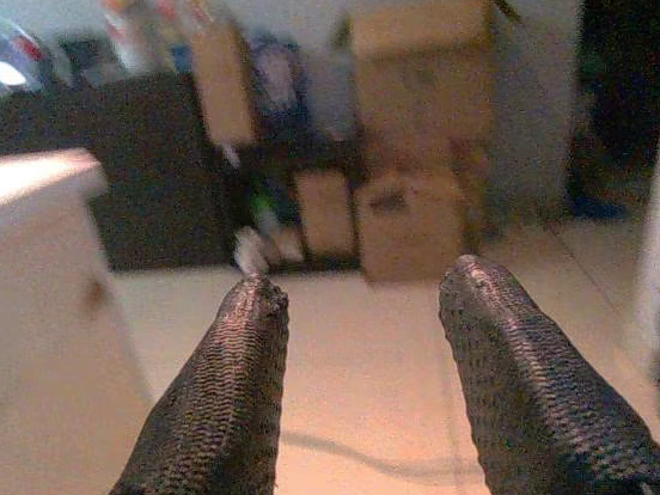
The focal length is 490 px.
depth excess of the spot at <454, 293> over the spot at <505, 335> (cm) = 2.2
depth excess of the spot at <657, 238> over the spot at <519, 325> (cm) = 101.4
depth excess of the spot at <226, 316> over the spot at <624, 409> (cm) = 2.4
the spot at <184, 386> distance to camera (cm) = 6.8
